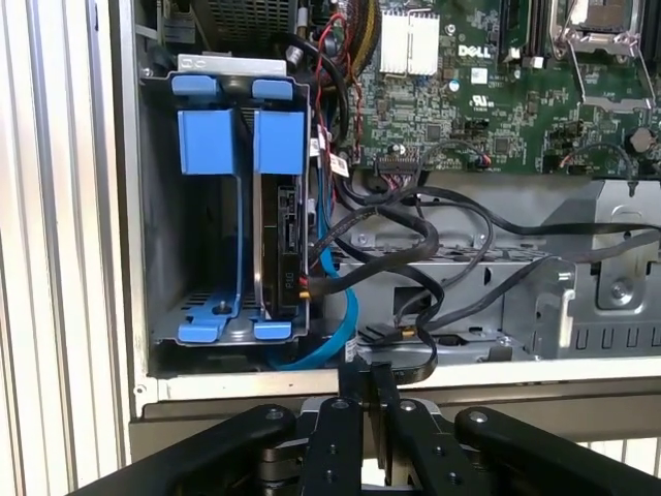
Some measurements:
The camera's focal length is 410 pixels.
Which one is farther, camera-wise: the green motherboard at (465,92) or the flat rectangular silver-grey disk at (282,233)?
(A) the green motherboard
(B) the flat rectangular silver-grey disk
A
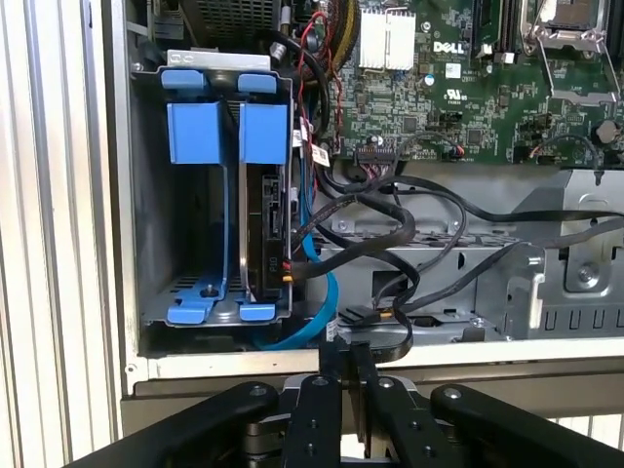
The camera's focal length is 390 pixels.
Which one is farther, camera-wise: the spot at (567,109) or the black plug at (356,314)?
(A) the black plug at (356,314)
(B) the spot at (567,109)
B
